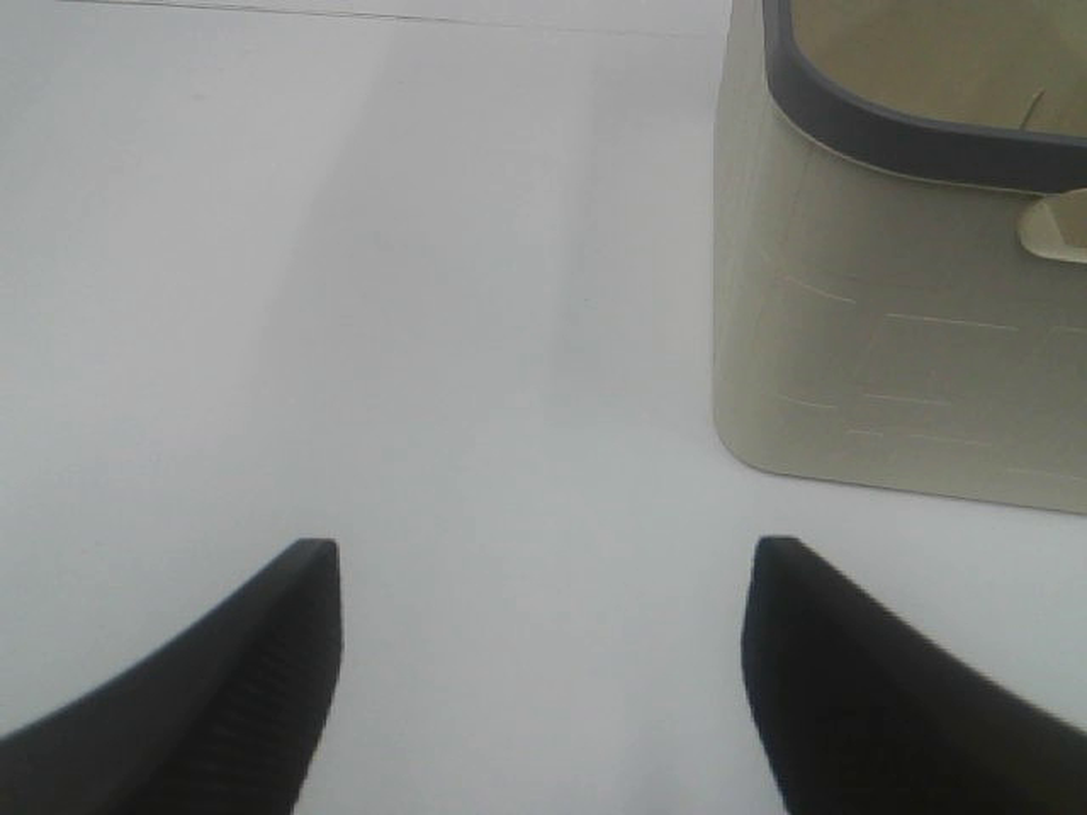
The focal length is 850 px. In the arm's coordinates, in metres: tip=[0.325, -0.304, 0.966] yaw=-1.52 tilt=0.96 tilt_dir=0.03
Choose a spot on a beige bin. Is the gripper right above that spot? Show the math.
Beige bin: at (901, 325)
Where the gripper would land: below the picture
Gap right in the picture ≈ 0.148 m
Gap up in the picture ≈ 0.160 m
Picture right, in the arm's axes = (cos(yaw), sin(yaw)) = (cos(-1.52), sin(-1.52)) = (0.051, -0.999)
Picture up, in the arm's axes = (-sin(yaw), cos(yaw)) = (0.999, 0.051)
Move = gap right × picture right + gap up × picture up = 0.148 × (0.051, -0.999) + 0.160 × (0.999, 0.051) = (0.167, -0.140) m
New position = tip + move = (0.325, -0.304) + (0.167, -0.140) = (0.492, -0.444) m
Distance to move = √(0.167² + (-0.140)²) = 0.218 m
Lined up (within 0.02 m)? 0.218 ≥ 0.02, so no
